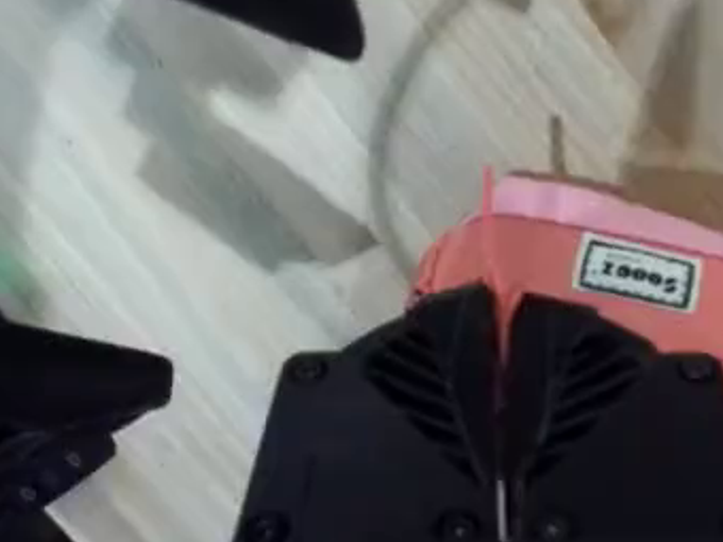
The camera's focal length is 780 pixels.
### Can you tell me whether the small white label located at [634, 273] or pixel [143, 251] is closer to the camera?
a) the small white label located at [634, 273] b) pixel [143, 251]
a) the small white label located at [634, 273]

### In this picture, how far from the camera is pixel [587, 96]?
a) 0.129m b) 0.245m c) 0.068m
b) 0.245m

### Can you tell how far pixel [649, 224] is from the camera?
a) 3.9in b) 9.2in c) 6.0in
b) 9.2in

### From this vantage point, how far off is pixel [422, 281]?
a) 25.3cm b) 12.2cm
a) 25.3cm

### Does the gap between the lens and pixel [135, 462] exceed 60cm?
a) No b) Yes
a) No

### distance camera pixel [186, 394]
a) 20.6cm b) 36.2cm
b) 36.2cm

